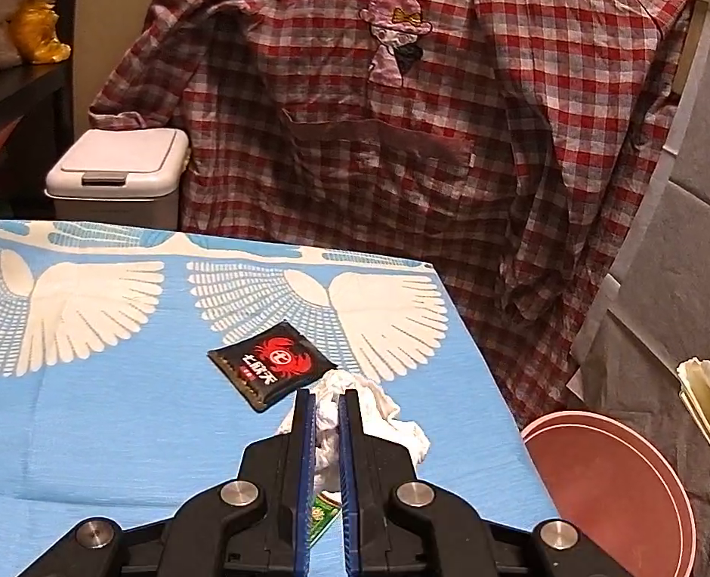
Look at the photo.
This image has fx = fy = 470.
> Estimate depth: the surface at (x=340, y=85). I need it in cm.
around 68.6 cm
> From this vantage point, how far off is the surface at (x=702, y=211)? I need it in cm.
around 42.1 cm
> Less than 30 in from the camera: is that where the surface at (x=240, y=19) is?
yes
